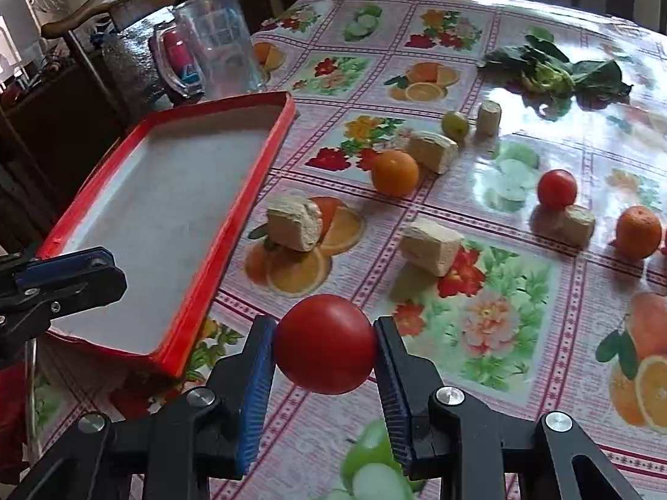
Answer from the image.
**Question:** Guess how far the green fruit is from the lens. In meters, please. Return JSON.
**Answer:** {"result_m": 0.288}

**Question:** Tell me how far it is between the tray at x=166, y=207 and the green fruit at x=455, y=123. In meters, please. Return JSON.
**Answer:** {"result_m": 0.268}

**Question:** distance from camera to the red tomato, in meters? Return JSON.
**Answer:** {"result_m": 0.103}

